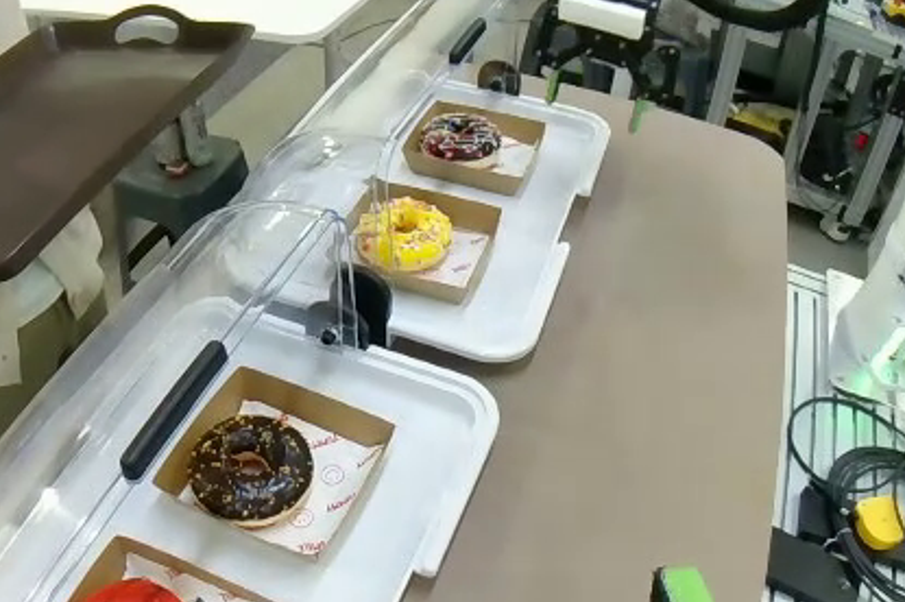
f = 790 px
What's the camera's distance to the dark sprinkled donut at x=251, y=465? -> 0.580 m
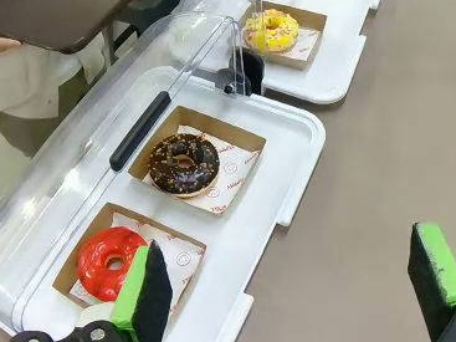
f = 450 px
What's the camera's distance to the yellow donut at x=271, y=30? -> 0.753 m
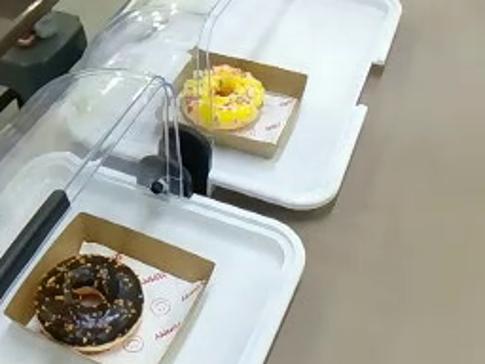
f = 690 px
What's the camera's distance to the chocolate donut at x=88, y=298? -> 0.581 m
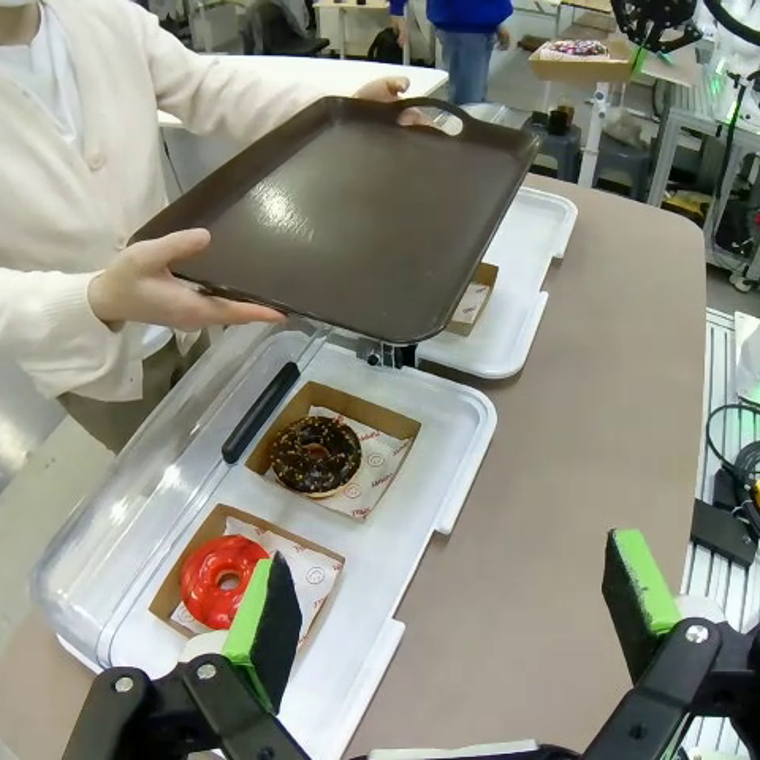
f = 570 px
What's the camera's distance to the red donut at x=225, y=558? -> 0.492 m
